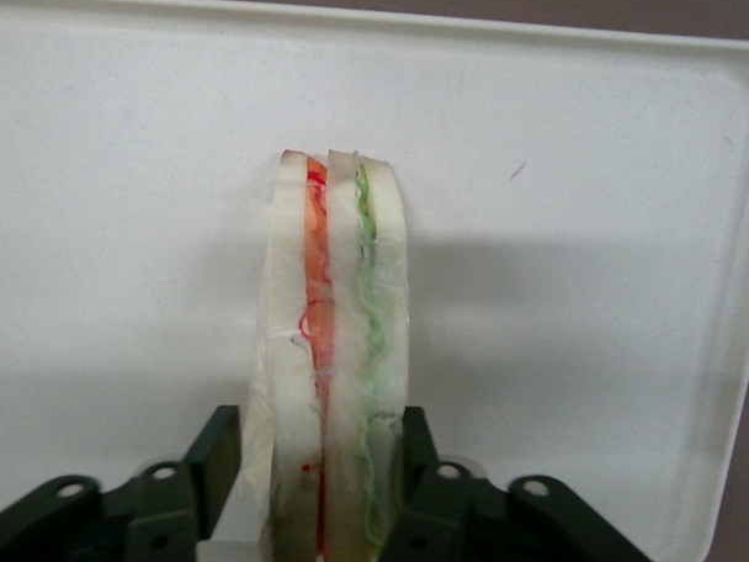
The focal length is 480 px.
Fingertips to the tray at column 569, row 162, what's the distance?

My estimate: 15.3 centimeters.

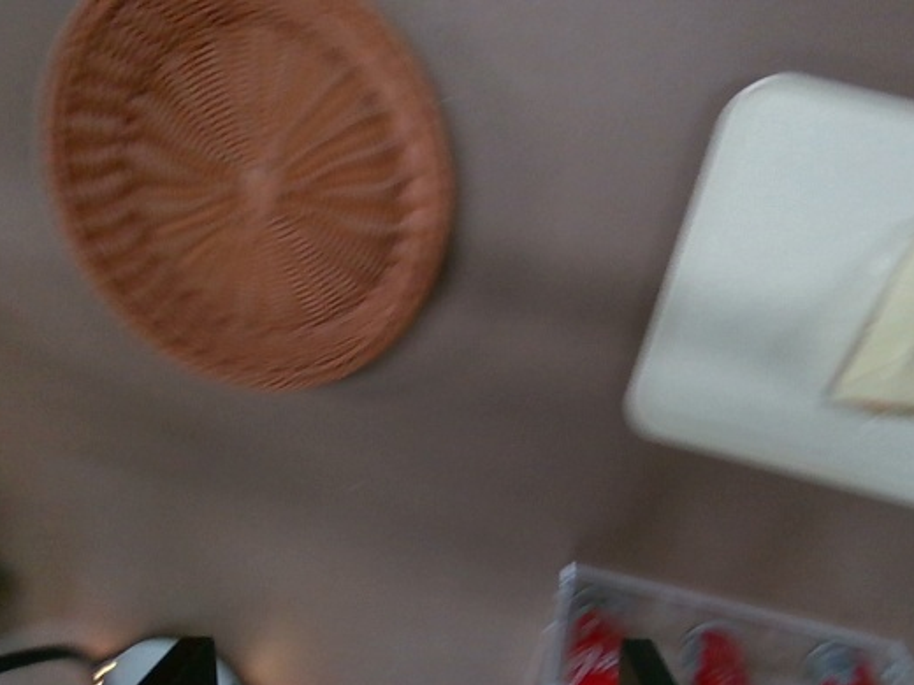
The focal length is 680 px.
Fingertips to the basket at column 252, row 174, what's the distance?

My estimate: 44.5 centimeters.

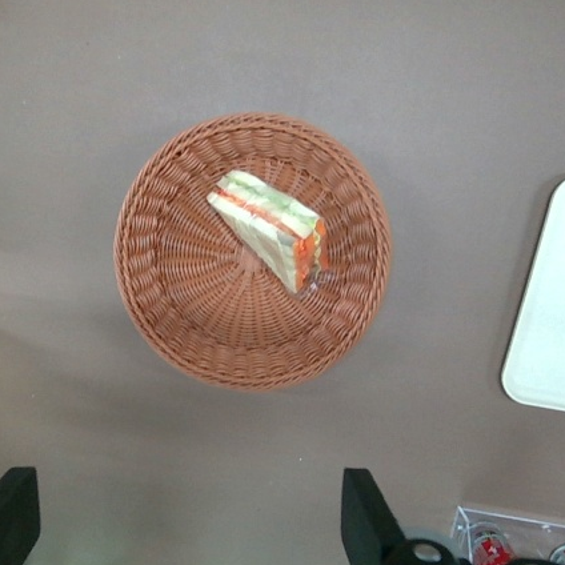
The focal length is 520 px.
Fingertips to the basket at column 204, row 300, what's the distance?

My estimate: 44.2 centimeters.

